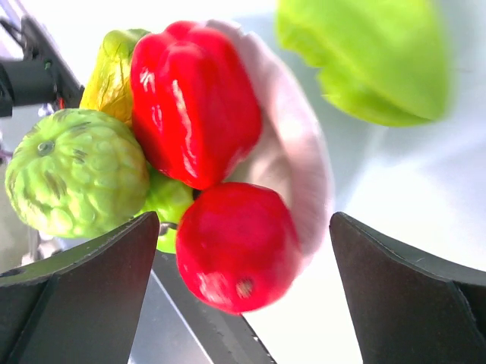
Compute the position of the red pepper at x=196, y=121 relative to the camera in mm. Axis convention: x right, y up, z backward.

(-25, 31, -147)

